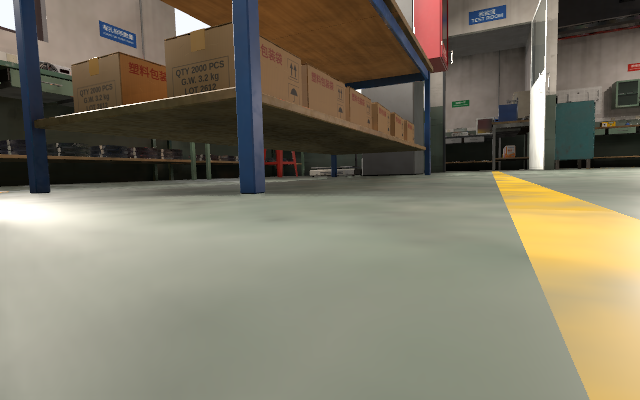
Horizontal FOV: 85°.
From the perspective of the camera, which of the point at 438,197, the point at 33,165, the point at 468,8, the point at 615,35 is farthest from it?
the point at 615,35

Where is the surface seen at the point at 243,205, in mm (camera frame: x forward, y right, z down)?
(459, -100, 7)

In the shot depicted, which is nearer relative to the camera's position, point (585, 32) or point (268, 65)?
point (268, 65)

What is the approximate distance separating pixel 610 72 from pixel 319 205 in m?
10.188

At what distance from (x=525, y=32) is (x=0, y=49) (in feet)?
28.893

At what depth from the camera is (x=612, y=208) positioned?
0.322m

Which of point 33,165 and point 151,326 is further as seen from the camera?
point 33,165

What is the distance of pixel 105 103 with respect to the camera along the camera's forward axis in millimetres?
1055

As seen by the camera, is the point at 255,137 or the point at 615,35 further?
the point at 615,35

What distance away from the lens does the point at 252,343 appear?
0.270 feet

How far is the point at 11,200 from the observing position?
0.729 meters

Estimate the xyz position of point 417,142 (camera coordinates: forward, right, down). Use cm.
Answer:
(327.4, 91.0, -53.7)

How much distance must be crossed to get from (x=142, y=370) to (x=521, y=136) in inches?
395.01

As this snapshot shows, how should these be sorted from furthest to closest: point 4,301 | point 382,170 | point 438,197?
point 382,170 > point 438,197 > point 4,301

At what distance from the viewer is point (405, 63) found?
2.539 meters

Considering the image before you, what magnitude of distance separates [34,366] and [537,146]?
5.178 meters

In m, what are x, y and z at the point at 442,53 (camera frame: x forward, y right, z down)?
(3.006, 1.050, -1.255)

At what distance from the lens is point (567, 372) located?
0.067 meters

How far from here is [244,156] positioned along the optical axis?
0.725 metres

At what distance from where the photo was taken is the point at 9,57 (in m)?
2.930

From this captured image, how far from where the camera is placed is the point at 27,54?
1.054m

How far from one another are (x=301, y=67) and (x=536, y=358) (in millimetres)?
1199

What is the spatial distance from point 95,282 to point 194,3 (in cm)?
177.4
